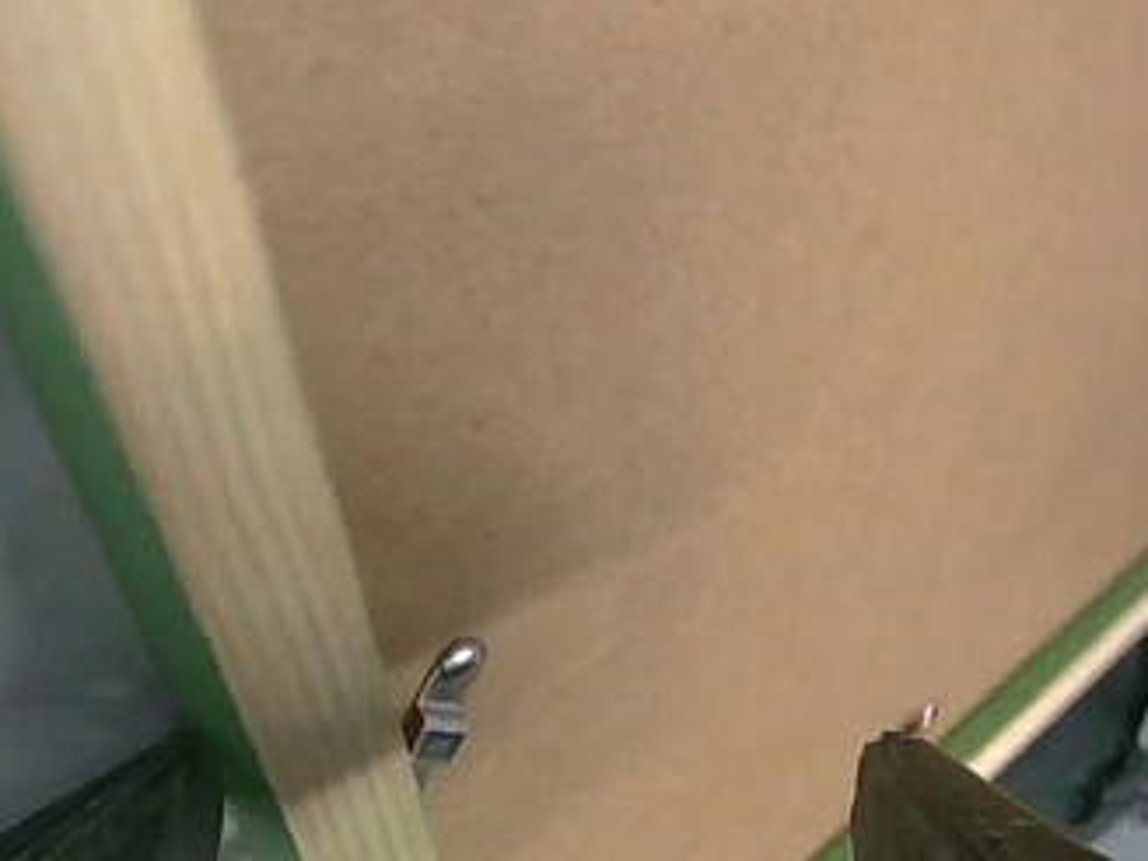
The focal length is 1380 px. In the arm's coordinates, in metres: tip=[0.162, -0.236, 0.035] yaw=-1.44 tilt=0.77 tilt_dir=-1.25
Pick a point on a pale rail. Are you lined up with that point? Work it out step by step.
Pale rail: at (222, 621)
Going straight down, the gripper lands at: (428, 679)
Offset right in the image ≈ -0.025 m
Offset up in the image ≈ 0.032 m
Image right, in the arm's axes = (cos(yaw), sin(yaw)) = (cos(-1.44), sin(-1.44)) = (0.130, -0.991)
Image up, in the arm's axes = (-sin(yaw), cos(yaw)) = (0.991, 0.130)
Move = offset right · image right + offset up · image up = -0.025 · (0.130, -0.991) + 0.032 · (0.991, 0.130) = (0.028, 0.029) m
Target = tip + move = (0.162, -0.236) + (0.028, 0.029) = (0.190, -0.207) m
Distance to move = √(0.028² + 0.029²) = 0.040 m
Lined up (within 0.02 m)? 0.040 ≥ 0.02, so no
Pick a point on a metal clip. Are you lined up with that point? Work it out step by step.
Metal clip: at (442, 705)
Going straight down, the gripper lands at: (428, 679)
Offset right in the image ≈ 0.002 m
Offset up in the image ≈ -0.005 m
Image right, in the arm's axes = (cos(yaw), sin(yaw)) = (cos(-1.44), sin(-1.44)) = (0.130, -0.991)
Image up, in the arm's axes = (-sin(yaw), cos(yaw)) = (0.991, 0.130)
Move = offset right · image right + offset up · image up = 0.002 · (0.130, -0.991) + (-0.005) · (0.991, 0.130) = (-0.005, -0.003) m
Target = tip + move = (0.162, -0.236) + (-0.005, -0.003) = (0.157, -0.239) m
Distance to move = √((-0.005)² + (-0.003)²) = 0.006 m
Lined up (within 0.02 m)? 0.006 < 0.02, so yes
